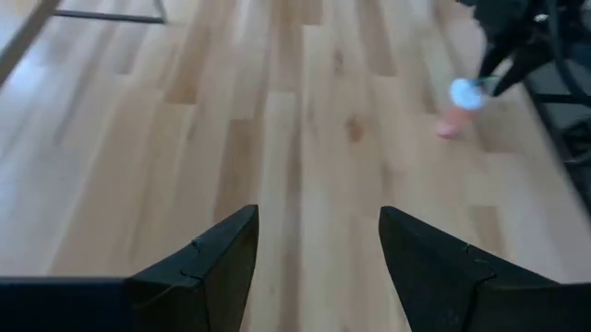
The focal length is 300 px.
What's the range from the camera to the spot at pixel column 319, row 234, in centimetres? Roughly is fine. 29 cm
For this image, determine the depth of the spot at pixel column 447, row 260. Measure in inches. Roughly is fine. 3 in
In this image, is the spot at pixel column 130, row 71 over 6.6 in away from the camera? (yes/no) Yes
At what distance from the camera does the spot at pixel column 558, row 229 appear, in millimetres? 314 mm
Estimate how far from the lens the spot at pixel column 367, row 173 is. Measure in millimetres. 332 mm
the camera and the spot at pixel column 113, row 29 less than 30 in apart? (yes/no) Yes
